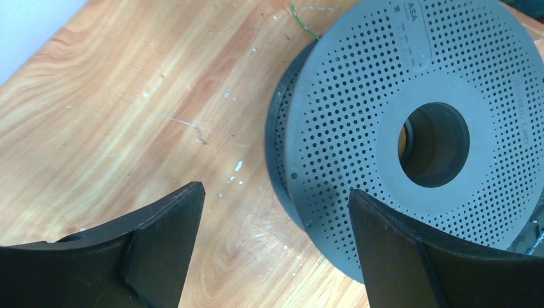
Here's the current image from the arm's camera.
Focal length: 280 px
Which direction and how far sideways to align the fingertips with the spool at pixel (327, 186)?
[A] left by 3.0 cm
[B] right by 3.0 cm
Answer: [B]
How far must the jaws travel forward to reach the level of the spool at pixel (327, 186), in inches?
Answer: 0.3 in.
